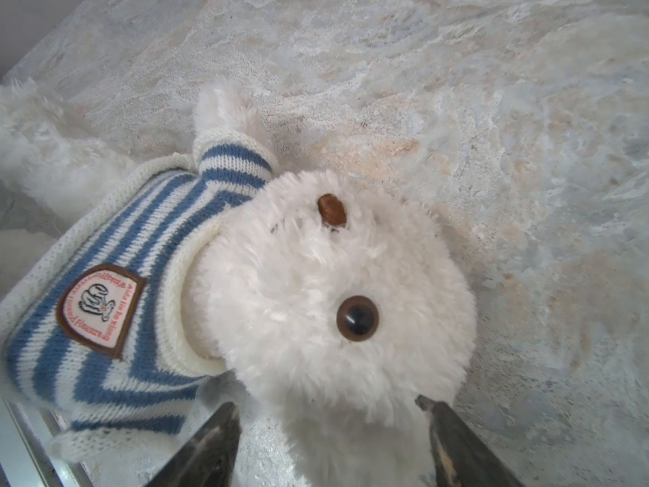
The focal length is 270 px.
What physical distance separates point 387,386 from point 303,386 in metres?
0.031

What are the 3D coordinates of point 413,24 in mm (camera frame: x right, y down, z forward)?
(85, -194, 273)

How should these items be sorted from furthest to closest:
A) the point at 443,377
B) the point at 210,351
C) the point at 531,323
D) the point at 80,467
the point at 80,467 > the point at 531,323 > the point at 210,351 > the point at 443,377

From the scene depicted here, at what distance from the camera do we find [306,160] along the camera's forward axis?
0.241 metres

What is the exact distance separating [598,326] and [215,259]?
210mm

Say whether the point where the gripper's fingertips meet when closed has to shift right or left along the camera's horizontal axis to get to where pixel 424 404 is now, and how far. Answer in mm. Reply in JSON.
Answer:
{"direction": "right", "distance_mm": 36}

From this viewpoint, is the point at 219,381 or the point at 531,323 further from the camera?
the point at 219,381

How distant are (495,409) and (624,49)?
269 millimetres

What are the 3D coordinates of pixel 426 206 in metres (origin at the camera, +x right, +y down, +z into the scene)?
(0.074, -0.024, 0.201)

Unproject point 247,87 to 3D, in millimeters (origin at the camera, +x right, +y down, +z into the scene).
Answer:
(-80, -148, 292)

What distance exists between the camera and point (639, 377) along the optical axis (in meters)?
0.139

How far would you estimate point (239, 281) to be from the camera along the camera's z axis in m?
0.109

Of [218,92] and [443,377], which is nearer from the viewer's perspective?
[443,377]

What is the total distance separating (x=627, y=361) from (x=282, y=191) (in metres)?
0.202

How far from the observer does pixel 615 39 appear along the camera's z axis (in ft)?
0.720

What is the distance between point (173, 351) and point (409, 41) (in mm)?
302

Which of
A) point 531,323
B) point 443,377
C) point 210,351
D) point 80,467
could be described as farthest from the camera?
point 80,467

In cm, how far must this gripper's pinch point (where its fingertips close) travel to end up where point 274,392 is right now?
2.3

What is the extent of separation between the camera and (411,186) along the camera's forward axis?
210mm

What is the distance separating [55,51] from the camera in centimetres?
40.6

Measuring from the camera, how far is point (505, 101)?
22.0 cm

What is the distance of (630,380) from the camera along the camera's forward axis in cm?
13.9

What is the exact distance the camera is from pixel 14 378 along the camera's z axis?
4.36 inches

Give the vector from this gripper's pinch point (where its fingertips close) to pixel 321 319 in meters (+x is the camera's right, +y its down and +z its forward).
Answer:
(-0.002, -0.031, 0.006)

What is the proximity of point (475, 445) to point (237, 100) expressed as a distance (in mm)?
196

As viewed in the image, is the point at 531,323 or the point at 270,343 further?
the point at 531,323

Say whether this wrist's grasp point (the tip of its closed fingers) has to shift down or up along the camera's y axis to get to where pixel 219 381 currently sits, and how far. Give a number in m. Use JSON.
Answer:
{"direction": "down", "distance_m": 0.033}
